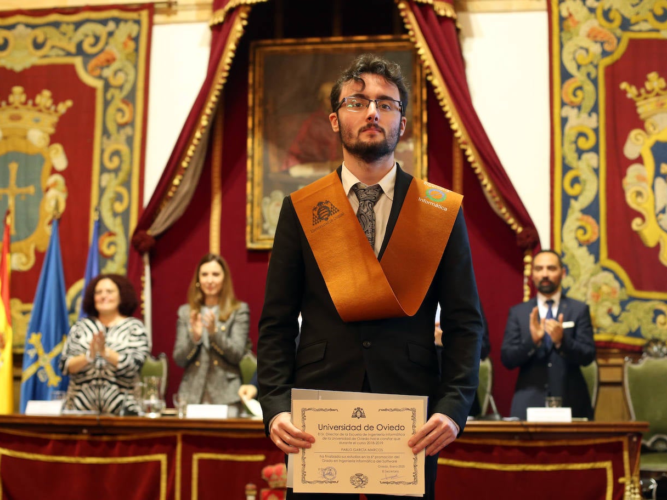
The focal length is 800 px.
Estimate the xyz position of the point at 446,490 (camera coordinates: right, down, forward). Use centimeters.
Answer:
(52, 110, 362)

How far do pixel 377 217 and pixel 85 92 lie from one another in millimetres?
4885

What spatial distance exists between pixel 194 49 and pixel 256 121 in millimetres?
790

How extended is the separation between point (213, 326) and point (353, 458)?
9.41ft

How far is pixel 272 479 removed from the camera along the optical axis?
142 inches

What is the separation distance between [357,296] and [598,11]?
4775 mm

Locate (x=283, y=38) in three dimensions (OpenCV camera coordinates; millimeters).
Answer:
(-385, -1625, 6129)

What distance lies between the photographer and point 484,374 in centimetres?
504

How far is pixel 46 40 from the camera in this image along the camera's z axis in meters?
6.38

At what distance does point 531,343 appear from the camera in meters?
4.40

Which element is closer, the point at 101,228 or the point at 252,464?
the point at 252,464

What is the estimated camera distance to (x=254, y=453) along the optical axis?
3.79m

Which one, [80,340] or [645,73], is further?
[645,73]

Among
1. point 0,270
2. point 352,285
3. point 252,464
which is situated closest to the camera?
point 352,285

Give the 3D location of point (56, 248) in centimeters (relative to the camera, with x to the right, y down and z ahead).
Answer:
(-203, -1, 586)

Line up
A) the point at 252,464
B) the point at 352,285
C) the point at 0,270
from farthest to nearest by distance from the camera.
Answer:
the point at 0,270, the point at 252,464, the point at 352,285

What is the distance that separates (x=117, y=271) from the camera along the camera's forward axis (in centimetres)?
596

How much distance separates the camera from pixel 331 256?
194 centimetres

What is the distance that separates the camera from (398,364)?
6.10 ft

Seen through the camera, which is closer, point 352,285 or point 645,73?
point 352,285

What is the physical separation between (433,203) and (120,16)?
5.04 m

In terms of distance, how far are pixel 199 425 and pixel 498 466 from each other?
141 centimetres

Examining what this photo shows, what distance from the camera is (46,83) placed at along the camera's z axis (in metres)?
6.34
